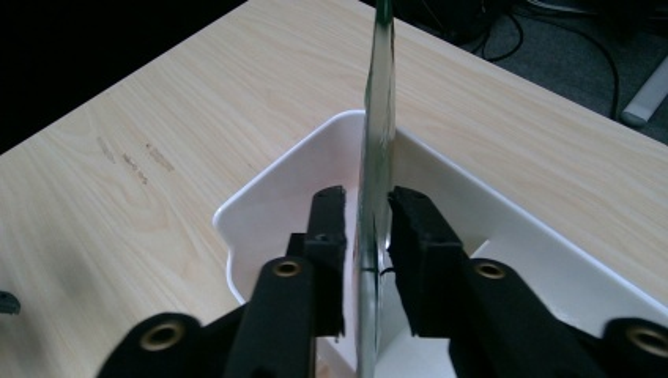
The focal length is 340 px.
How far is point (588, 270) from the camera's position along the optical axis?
0.17 meters

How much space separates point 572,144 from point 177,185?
1.192ft

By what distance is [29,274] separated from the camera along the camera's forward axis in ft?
0.96

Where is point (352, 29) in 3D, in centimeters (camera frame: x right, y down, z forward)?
(2.2, -19.3, 41.2)

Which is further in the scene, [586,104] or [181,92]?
[586,104]

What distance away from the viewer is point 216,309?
0.859 feet

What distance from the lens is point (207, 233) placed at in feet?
0.97

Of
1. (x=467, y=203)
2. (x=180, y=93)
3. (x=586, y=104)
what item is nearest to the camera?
(x=467, y=203)

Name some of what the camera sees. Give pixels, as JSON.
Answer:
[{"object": "packet", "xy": [380, 142]}]

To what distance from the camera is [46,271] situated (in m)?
0.29

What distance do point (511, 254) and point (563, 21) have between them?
152.5 centimetres

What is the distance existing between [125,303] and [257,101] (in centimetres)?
22.5

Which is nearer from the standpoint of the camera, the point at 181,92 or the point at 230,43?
the point at 181,92

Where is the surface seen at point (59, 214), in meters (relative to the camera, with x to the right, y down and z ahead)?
(-0.259, 0.025, 0.321)

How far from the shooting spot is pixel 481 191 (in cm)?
18.9

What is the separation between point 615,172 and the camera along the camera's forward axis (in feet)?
0.94

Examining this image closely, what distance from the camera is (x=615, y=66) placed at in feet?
3.86

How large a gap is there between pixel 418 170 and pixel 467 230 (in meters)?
0.05
